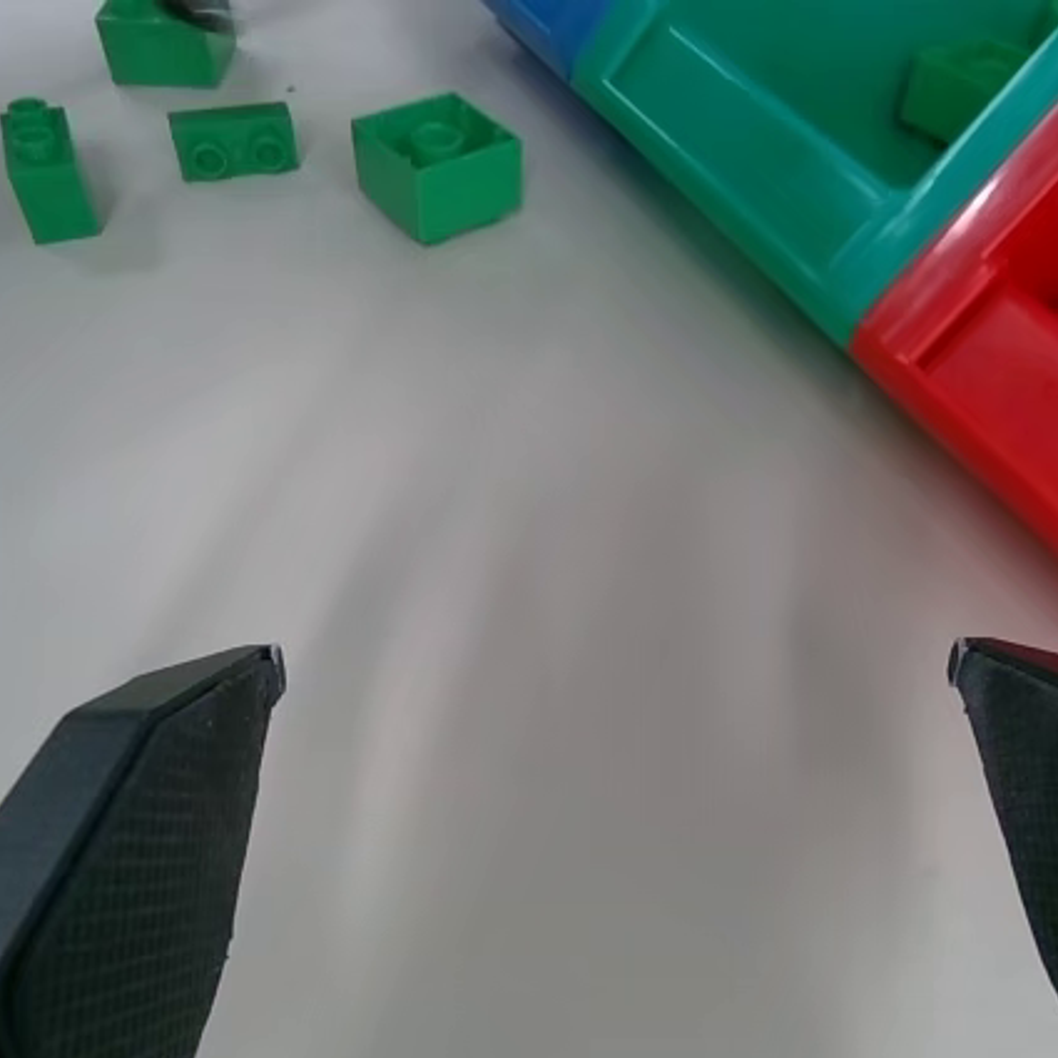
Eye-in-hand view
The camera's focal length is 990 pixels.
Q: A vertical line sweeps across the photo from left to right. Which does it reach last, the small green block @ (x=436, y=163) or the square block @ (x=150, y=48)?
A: The small green block.
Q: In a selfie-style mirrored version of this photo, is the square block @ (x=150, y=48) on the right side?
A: Yes.
